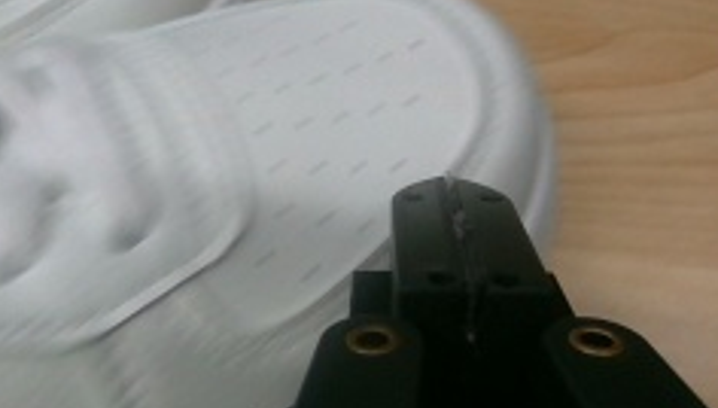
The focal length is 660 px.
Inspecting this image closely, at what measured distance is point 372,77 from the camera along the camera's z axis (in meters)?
0.14

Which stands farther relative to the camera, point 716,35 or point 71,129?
point 716,35

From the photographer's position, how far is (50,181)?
0.11 m

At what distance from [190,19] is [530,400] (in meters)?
0.11

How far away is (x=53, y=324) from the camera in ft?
0.34

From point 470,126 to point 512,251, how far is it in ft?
0.18

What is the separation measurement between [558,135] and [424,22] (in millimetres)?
58

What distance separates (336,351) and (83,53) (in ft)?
0.30

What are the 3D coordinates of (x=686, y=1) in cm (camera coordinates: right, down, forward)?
(11.0, -6.8, 21.7)

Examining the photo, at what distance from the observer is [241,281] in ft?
0.37

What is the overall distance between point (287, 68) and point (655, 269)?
0.10 m

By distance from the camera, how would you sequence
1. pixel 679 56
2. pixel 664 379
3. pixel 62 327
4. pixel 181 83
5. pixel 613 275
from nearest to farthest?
1. pixel 664 379
2. pixel 62 327
3. pixel 181 83
4. pixel 613 275
5. pixel 679 56

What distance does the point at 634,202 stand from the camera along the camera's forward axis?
0.17 meters

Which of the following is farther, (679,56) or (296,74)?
(679,56)

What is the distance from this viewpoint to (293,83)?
138 millimetres

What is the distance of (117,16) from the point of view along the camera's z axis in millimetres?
157

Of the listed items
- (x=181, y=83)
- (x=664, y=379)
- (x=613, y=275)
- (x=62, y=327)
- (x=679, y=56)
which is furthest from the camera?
(x=679, y=56)

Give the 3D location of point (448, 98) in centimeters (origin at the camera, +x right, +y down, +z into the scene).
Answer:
(1.9, -2.2, 13.9)

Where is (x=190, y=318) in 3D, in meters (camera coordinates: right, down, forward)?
(-0.028, 0.019, 0.110)

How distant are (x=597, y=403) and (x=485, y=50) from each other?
10.4 centimetres

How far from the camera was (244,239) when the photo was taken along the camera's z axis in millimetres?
116

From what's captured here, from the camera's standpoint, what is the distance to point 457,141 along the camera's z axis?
0.13m

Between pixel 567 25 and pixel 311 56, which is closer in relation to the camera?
pixel 311 56
